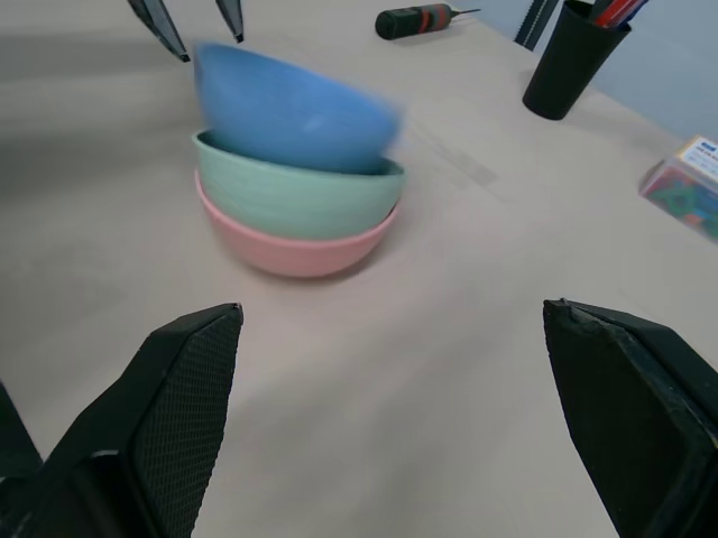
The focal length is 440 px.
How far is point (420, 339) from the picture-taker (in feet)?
0.971

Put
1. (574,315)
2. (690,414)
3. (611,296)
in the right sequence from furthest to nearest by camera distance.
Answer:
(611,296) > (574,315) > (690,414)

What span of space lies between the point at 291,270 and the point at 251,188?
6.1cm

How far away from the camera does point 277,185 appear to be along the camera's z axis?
0.772 feet

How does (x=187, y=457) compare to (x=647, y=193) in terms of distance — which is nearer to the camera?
(x=187, y=457)

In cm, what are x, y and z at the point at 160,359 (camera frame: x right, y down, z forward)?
(-3.0, 1.4, 6.9)

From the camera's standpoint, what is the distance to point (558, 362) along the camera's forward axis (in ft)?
0.303

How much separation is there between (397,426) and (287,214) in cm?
13.6

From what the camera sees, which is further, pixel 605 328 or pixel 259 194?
pixel 259 194

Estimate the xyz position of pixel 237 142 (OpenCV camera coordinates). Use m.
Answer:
(-0.067, -0.073, 0.254)

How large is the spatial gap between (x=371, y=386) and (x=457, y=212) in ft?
0.631

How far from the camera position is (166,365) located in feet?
0.222

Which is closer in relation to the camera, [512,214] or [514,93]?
[512,214]

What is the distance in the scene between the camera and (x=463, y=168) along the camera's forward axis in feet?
1.436

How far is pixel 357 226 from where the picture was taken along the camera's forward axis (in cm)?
26.6

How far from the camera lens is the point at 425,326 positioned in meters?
0.304

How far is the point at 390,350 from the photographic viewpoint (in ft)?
0.937

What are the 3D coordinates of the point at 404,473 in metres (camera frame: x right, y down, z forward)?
(0.028, 0.110, 0.236)

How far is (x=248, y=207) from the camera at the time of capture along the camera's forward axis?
24.8 centimetres

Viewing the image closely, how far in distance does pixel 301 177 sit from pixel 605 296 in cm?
28.0

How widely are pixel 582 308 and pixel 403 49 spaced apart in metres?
0.583

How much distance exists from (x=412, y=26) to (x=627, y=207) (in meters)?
0.355

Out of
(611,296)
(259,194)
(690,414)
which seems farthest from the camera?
(611,296)
